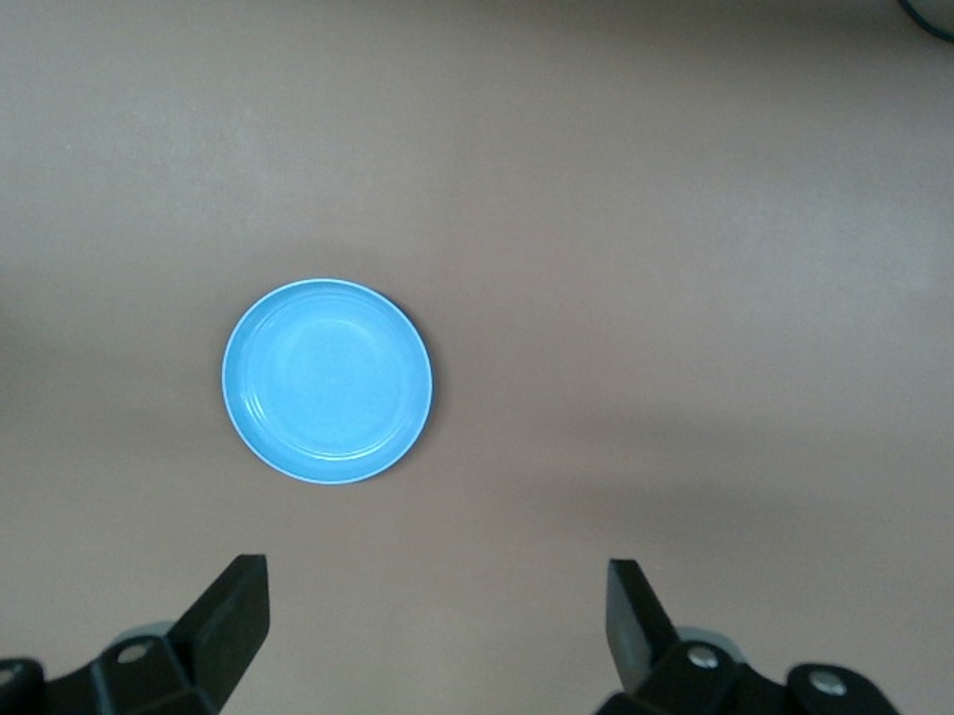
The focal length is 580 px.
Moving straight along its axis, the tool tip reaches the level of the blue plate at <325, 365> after 0.401 m.
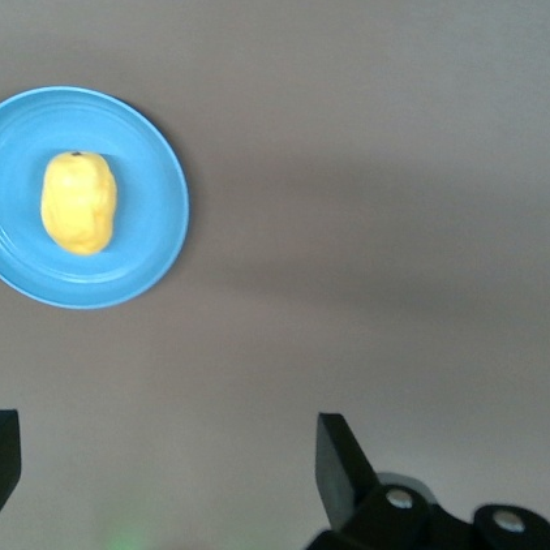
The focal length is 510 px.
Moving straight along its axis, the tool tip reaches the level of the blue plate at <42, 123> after 0.275 m.
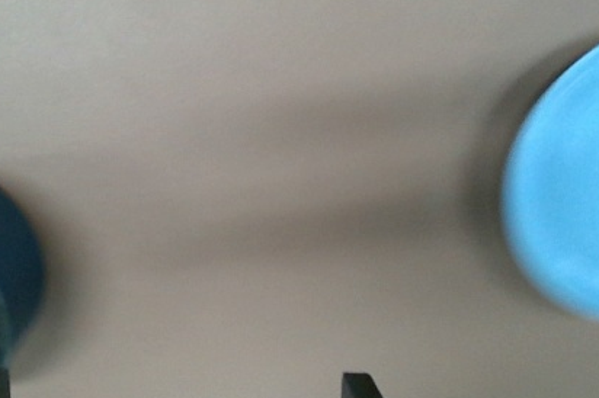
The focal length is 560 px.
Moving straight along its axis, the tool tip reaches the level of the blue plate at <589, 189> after 0.203 m.
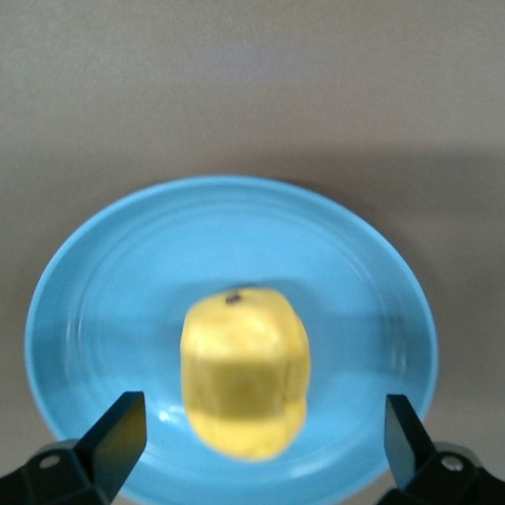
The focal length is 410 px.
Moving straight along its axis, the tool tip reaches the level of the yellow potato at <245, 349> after 0.007 m.
